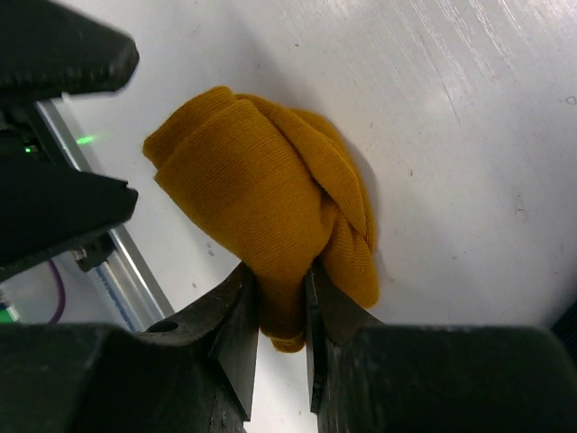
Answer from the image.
Between the spot at (59, 249) and the spot at (256, 49), the one that comes first in depth is the spot at (59, 249).
The camera sees the spot at (545, 82) at a depth of 3.7 in.
The spot at (256, 49) and the spot at (547, 284) are 5.4 in apart.
The spot at (415, 281) sits 5.5 in from the camera.
